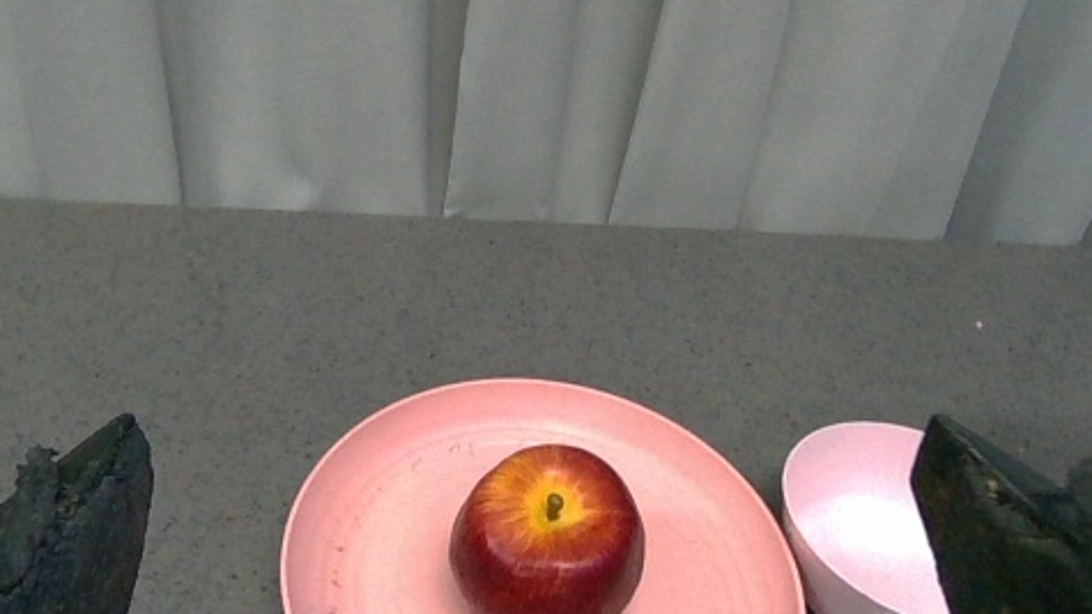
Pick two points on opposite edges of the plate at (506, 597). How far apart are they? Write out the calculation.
Real size ~ 22.3 cm
Edges: (283, 597), (801, 597)
Apparent size = 801 - 283 = 518 px
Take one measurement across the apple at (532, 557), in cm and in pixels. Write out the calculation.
Real size ~ 7.7 cm
Edges: (467, 601), (628, 494)
Apparent size = sqrt((628 - 467)**2 + (601 - 494)**2) = 193 px
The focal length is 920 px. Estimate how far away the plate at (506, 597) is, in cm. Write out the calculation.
Depth = focal length * real size / apparent size = 920 * 22.3 / 518 = 39.6 cm
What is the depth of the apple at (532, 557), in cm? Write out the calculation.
Depth = focal length * real size / apparent size = 920 * 7.7 / 193 = 36.7 cm
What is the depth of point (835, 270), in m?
0.68
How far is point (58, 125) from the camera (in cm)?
66.3
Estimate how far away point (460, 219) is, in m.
0.70
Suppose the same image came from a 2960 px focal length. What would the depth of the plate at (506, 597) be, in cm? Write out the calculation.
Depth = focal length * real size / apparent size = 2960 * 22.3 / 518 = 127.4 cm
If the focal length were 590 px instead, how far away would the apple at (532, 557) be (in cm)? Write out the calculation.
Depth = focal length * real size / apparent size = 590 * 7.7 / 193 = 23.5 cm
